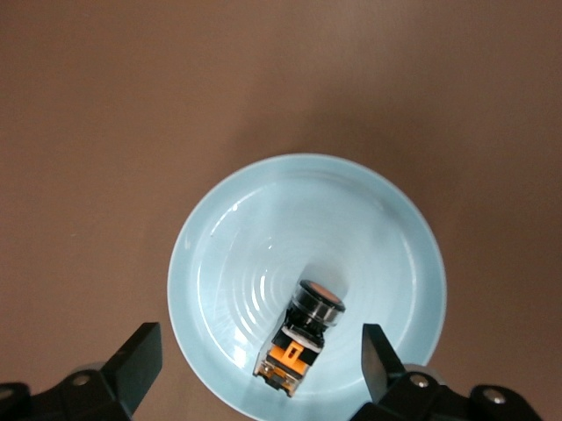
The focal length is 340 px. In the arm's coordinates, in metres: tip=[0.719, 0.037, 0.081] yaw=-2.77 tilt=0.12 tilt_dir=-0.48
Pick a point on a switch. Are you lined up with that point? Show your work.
Switch: at (303, 337)
Spot straight below the gripper: (278, 302)
Error right in the image ≈ 0.019 m
Error up in the image ≈ -0.015 m
Image right, in the arm's axes = (cos(yaw), sin(yaw)) = (cos(-2.77), sin(-2.77)) = (-0.932, -0.363)
Image up, in the arm's axes = (-sin(yaw), cos(yaw)) = (0.363, -0.932)
Move = error right × image right + error up × image up = 0.019 × (-0.932, -0.363) + (-0.015) × (0.363, -0.932) = (-0.023, 0.007) m
New position = tip + move = (0.719, 0.037) + (-0.023, 0.007) = (0.696, 0.044) m
Distance to move = √((-0.023)² + 0.007²) = 0.024 m
Lined up (within 0.02 m)? 0.024 ≥ 0.02, so no
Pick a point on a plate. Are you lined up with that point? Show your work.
Plate: at (264, 228)
Spot straight below the gripper: (278, 302)
Error right in the image ≈ -0.008 m
Error up in the image ≈ 0.053 m
Image right, in the arm's axes = (cos(yaw), sin(yaw)) = (cos(-2.77), sin(-2.77)) = (-0.932, -0.363)
Image up, in the arm's axes = (-sin(yaw), cos(yaw)) = (0.363, -0.932)
Move = error right × image right + error up × image up = -0.008 × (-0.932, -0.363) + 0.053 × (0.363, -0.932) = (0.027, -0.046) m
New position = tip + move = (0.719, 0.037) + (0.027, -0.046) = (0.746, -0.009) m
Distance to move = √(0.027² + (-0.046)²) = 0.053 m
Lined up (within 0.02 m)? 0.053 ≥ 0.02, so no
